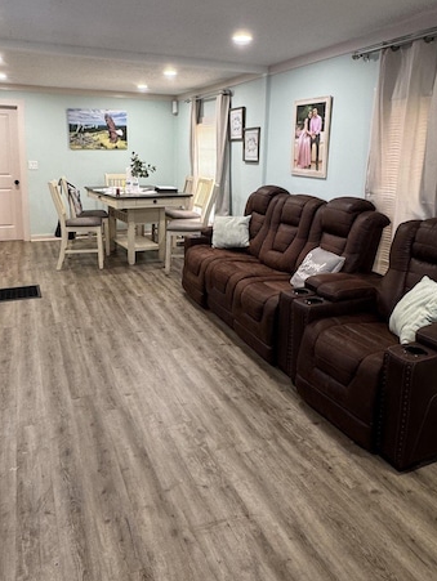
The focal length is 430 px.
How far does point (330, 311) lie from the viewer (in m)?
2.75

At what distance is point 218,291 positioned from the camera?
3.75 metres

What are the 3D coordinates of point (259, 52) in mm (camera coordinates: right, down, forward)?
(388, -2256, 3794)

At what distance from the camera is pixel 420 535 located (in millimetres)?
1876

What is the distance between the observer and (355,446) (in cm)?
237

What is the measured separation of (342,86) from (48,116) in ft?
14.9

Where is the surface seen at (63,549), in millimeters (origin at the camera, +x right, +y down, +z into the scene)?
(-585, 952, 1746)

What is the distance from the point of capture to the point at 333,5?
253cm

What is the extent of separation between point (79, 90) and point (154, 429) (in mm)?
5466

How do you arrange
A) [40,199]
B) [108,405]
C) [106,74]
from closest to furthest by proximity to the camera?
[108,405], [106,74], [40,199]

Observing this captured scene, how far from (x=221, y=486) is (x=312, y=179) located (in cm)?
289

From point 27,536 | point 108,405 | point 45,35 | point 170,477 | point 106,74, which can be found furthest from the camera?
point 106,74

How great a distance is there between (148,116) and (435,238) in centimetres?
547

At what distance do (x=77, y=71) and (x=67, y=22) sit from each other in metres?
1.88

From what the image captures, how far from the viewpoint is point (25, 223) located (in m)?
6.46

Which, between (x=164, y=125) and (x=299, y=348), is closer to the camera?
(x=299, y=348)

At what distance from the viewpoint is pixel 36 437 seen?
235 cm

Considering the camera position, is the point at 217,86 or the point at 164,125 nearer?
the point at 217,86

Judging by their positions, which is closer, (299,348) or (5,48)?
(299,348)

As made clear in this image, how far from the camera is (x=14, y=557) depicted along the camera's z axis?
1.70 m

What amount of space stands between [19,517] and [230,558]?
2.84 ft

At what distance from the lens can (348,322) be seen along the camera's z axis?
8.80 feet

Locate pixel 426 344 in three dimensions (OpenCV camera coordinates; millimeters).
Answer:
(1002, 240, 2174)
